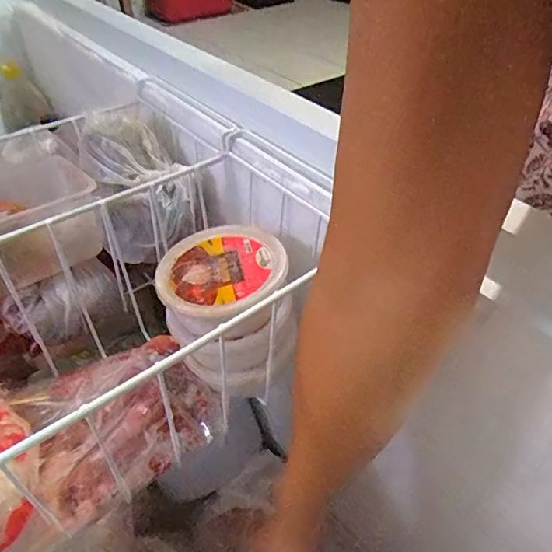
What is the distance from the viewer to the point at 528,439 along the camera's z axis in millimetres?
343

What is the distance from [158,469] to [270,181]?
27.9 centimetres

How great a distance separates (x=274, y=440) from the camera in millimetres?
771

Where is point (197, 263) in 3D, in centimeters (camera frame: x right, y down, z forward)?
(-7.3, -1.1, 43.3)

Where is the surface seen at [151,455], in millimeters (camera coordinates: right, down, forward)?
(-106, 153, 401)

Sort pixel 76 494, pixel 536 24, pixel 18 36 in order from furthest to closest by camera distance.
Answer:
pixel 18 36 → pixel 76 494 → pixel 536 24

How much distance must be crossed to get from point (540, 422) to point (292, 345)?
21.6cm

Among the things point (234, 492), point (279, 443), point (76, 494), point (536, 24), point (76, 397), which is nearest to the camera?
point (536, 24)

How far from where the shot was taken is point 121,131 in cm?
51.8

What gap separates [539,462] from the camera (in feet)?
1.124

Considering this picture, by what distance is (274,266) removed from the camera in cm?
41.5

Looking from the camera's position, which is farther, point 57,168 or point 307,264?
point 57,168

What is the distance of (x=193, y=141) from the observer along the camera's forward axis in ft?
1.812

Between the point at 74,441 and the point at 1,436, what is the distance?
65 millimetres

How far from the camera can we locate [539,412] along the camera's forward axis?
12.83 inches

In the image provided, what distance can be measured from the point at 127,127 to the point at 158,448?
13.51 inches

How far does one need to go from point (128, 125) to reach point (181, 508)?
0.522m

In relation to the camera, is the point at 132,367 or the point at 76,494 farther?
the point at 132,367

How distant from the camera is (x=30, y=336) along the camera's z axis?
19.51 inches

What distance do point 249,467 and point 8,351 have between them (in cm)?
39.5

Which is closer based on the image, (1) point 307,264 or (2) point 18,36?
(1) point 307,264

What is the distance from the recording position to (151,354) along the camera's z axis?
0.485 m

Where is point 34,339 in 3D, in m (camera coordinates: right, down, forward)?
(-0.255, 0.067, 0.497)
